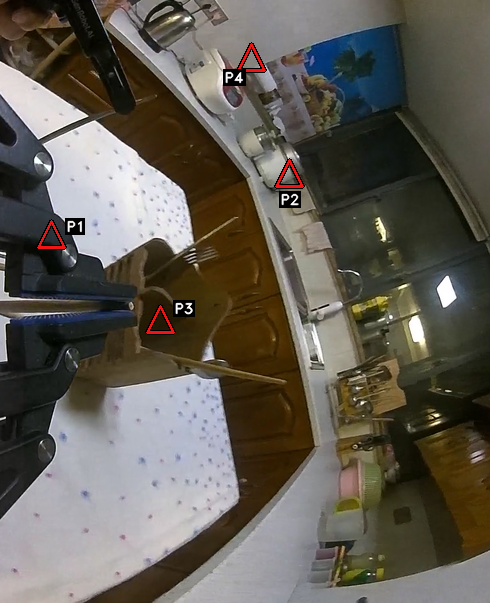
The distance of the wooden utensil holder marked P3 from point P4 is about 67.9 inches.
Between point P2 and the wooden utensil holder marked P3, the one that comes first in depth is the wooden utensil holder marked P3.
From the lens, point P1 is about 2.4 inches away.
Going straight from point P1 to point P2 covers 77.1 inches.
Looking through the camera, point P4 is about 50.4 inches away.
